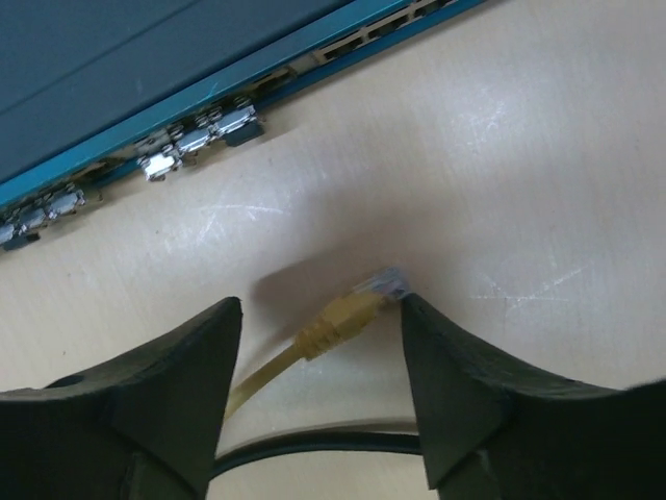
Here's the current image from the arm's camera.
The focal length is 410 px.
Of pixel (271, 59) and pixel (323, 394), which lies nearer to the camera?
pixel (271, 59)
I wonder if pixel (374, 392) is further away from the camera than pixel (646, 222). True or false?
true
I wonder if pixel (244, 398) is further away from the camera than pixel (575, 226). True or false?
true
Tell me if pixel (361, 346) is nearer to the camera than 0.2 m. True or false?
true
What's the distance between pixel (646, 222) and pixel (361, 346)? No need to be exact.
0.10 m
